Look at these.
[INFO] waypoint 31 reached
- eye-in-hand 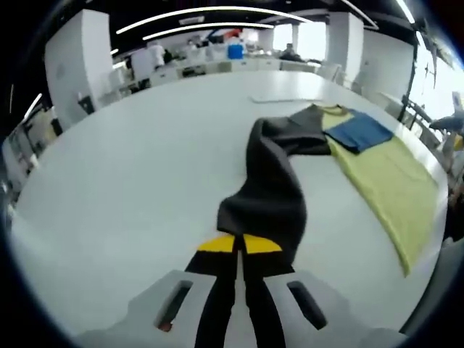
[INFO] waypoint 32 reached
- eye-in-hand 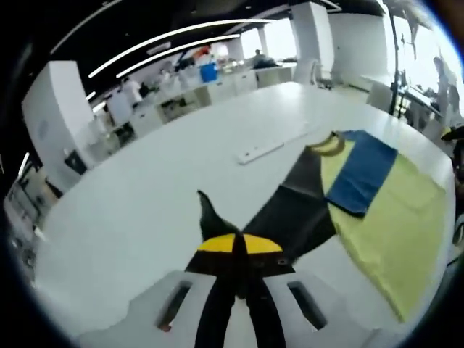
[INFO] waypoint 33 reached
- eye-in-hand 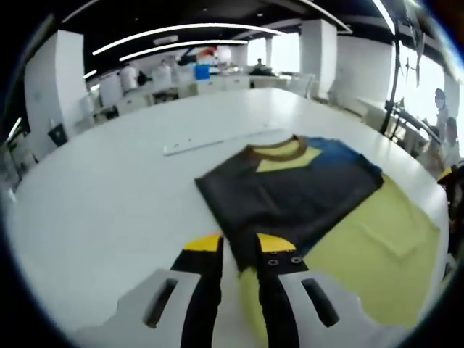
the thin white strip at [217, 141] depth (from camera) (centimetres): 32.0
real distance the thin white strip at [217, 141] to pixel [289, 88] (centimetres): 230.0
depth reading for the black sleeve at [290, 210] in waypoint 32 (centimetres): 24.1
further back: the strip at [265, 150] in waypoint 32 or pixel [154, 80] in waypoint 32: pixel [154, 80] in waypoint 32
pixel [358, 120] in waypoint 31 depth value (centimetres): 33.2
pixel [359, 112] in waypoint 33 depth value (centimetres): 304.3
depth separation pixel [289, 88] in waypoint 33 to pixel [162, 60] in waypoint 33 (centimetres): 226.7
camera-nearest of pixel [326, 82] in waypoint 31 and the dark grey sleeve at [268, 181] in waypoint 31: dark grey sleeve at [268, 181] in waypoint 31
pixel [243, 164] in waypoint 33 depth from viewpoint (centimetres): 25.1
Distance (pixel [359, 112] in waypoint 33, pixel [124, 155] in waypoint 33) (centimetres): 484.0
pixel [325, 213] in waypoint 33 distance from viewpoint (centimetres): 16.3
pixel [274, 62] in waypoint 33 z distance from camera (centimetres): 448.4
